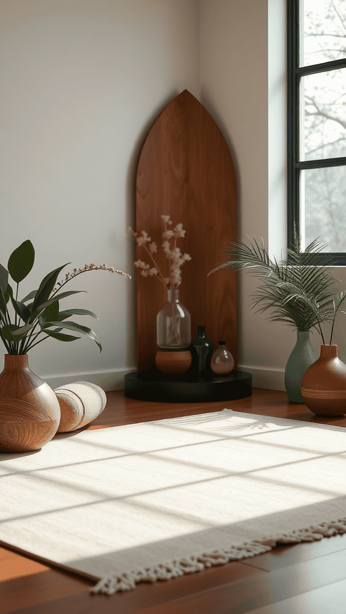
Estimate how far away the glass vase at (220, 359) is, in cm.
428.5
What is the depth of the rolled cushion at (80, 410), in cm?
324.8
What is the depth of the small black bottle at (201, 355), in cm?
434.4
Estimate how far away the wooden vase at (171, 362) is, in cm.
432.8
